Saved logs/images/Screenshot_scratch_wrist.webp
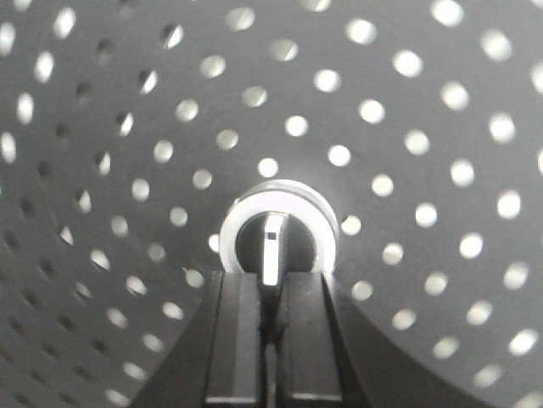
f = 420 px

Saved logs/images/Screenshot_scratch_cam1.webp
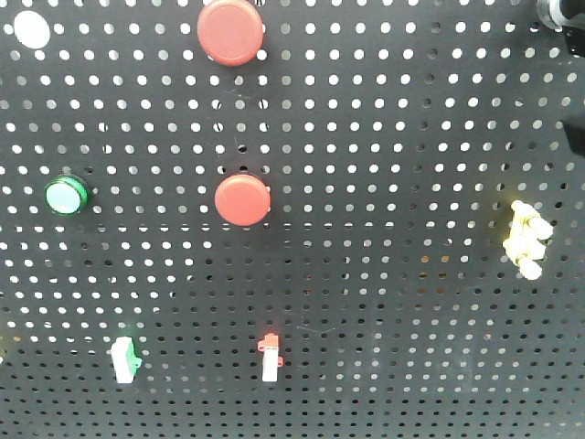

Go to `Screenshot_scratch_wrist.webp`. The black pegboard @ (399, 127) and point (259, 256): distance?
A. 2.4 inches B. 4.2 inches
A. 2.4 inches
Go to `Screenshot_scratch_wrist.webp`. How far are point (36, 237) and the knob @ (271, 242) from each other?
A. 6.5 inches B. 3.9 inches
B. 3.9 inches
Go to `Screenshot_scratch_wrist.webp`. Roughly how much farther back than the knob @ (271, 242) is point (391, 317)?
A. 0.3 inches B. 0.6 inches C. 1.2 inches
C. 1.2 inches
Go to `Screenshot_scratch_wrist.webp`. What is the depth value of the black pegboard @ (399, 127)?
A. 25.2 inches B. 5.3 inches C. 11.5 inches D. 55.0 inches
B. 5.3 inches
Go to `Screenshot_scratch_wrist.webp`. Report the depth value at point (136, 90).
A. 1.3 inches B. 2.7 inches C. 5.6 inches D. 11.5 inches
C. 5.6 inches
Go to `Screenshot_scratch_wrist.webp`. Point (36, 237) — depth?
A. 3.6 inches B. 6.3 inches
B. 6.3 inches
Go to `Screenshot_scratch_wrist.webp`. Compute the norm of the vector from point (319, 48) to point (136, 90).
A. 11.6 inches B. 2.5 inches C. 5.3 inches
B. 2.5 inches
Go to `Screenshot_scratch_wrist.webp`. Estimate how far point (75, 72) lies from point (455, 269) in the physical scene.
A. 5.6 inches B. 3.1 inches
A. 5.6 inches
